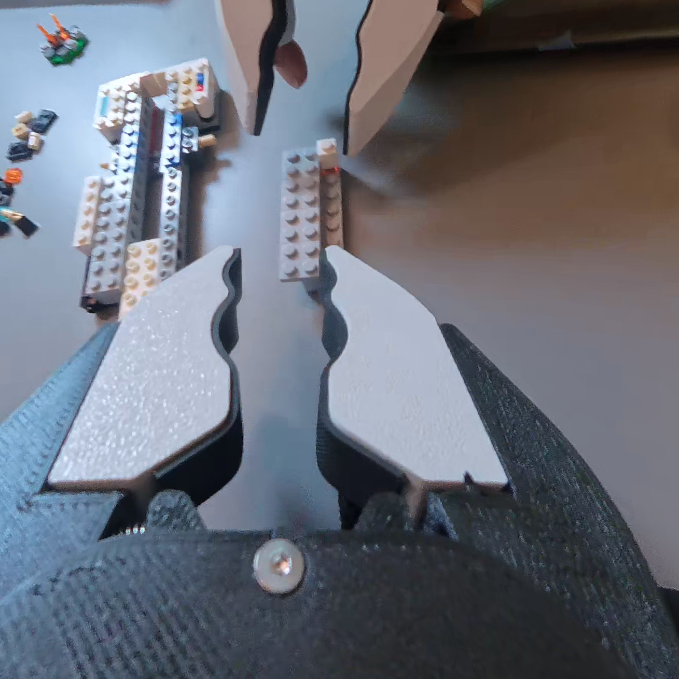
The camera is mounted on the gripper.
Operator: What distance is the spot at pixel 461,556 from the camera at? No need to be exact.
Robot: 2 inches.
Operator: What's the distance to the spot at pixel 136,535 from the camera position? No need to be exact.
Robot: 2 inches.
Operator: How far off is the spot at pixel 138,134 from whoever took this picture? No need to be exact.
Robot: 8 inches.
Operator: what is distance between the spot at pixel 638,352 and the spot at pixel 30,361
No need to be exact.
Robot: 9 inches.
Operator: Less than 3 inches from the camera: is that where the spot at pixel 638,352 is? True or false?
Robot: False.
